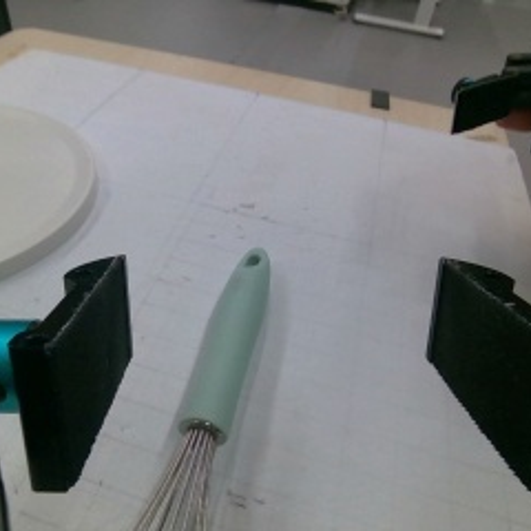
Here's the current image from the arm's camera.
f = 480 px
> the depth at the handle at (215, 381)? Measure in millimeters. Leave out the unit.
208
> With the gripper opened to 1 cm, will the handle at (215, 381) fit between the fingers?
no
